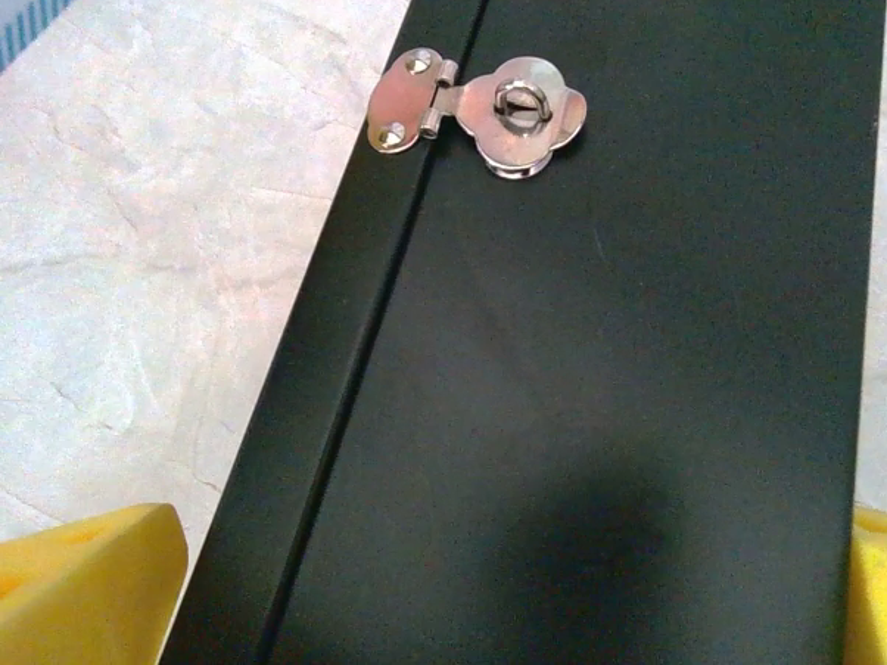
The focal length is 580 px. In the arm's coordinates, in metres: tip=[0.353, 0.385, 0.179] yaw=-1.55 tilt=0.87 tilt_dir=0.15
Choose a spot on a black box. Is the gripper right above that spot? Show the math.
Black box: at (619, 400)
Spot straight below the gripper: (473, 531)
Error right in the image ≈ 0.023 m
Error up in the image ≈ 0.016 m
Image right, in the arm's axes = (cos(yaw), sin(yaw)) = (cos(-1.55), sin(-1.55)) = (0.021, -1.000)
Image up, in the arm's axes = (-sin(yaw), cos(yaw)) = (1.000, 0.021)
Move = error right × image right + error up × image up = 0.023 × (0.021, -1.000) + 0.016 × (1.000, 0.021) = (0.016, -0.023) m
Target = tip + move = (0.353, 0.385) + (0.016, -0.023) = (0.369, 0.362) m
Distance to move = √(0.016² + (-0.023)²) = 0.028 m
Lined up (within 0.02 m)? 0.028 ≥ 0.02, so no
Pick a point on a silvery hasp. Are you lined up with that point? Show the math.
Silvery hasp: at (486, 112)
Spot straight below the gripper: (473, 531)
Error right in the image ≈ 0.006 m
Error up in the image ≈ 0.065 m
Image right, in the arm's axes = (cos(yaw), sin(yaw)) = (cos(-1.55), sin(-1.55)) = (0.021, -1.000)
Image up, in the arm's axes = (-sin(yaw), cos(yaw)) = (1.000, 0.021)
Move = error right × image right + error up × image up = 0.006 × (0.021, -1.000) + 0.065 × (1.000, 0.021) = (0.065, -0.005) m
Target = tip + move = (0.353, 0.385) + (0.065, -0.005) = (0.418, 0.380) m
Distance to move = √(0.065² + (-0.005)²) = 0.065 m
Lined up (within 0.02 m)? 0.065 ≥ 0.02, so no
